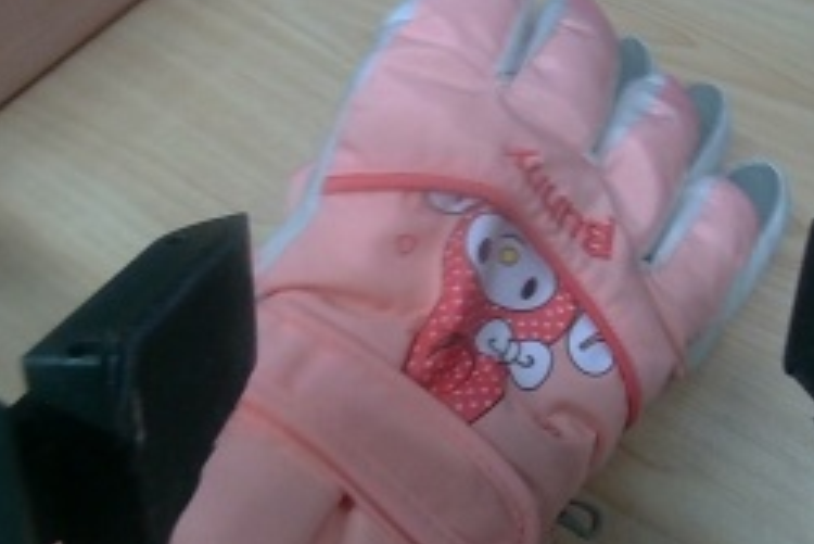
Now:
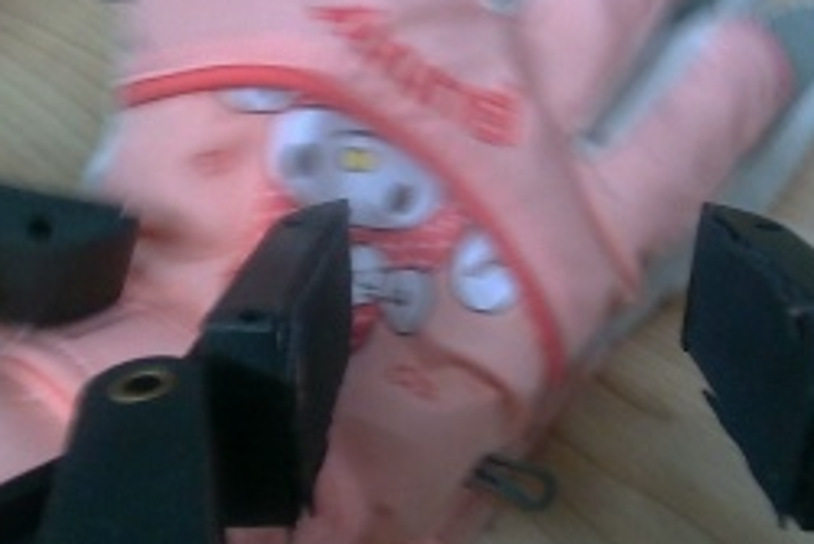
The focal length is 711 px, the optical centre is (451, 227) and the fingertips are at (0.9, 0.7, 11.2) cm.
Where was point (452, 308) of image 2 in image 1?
[564, 371]
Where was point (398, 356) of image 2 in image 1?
[524, 406]
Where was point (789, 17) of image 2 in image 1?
[744, 172]
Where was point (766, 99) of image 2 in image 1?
[749, 234]
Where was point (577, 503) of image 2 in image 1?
[605, 538]
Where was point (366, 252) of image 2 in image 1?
[502, 325]
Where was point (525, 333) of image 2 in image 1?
[617, 392]
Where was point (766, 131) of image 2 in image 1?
[746, 257]
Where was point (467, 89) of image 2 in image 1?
[582, 216]
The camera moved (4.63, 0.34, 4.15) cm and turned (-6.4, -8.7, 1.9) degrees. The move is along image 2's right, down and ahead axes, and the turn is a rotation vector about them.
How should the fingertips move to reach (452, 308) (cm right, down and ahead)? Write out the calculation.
Same point in image 1: (564, 371)
Lens distortion: small
Without the rotation = (564, 371) rotated by (6.4, 8.7, -1.9) degrees = (679, 288)
Disparity in x = 679 - 452 = 227 px
Pixels from centre = 679 - 451 = 228 px
Depth = (focal length × move right - pixels from centre × move ahead) / disparity = (711 × 4.63 - 228 × 4.15) / 227 = (3291.93 - 946.2) / 227 = 2345.73 / 227 = 10.3 cm
Right of the camera = (x - centre x) × depth / focal length = (452 - 451) × 10.3 / 711 = 0.0 cm
Down from the camera = (y - centre y) × depth / focal length = (308 - 227) × 10.3 / 711 = 1.2 cm
From the fingertips = (right, down, depth) - fingertips = (0.0, 1.2, 10.3) - (0.9, 0.7, 11.2) = (-0.9, 0.5, -0.9) cm
Between the fingers? yes
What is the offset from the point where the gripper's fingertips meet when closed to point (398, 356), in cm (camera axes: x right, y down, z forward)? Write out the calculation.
Same point in image 1: (524, 406)
Lens distortion: small
Without the rotation = (524, 406) rotated by (6.4, 8.7, -1.9) degrees = (638, 323)
Disparity in x = 638 - 398 = 240 px
Pixels from centre = 638 - 451 = 187 px
Depth = (focal length × move right - pixels from centre × move ahead) / disparity = (711 × 4.63 - 187 × 4.15) / 240 = (3291.93 - 776.05) / 240 = 2515.88 / 240 = 10.5 cm
Right of the camera = (x - centre x) × depth / focal length = (398 - 451) × 10.5 / 711 = -0.8 cm
Down from the camera = (y - centre y) × depth / focal length = (356 - 227) × 10.5 / 711 = 1.9 cm
From the fingertips = (right, down, depth) - fingertips = (-0.8, 1.9, 10.5) - (0.9, 0.7, 11.2) = (-1.7, 1.2, -0.7) cm
Between the fingers? yes
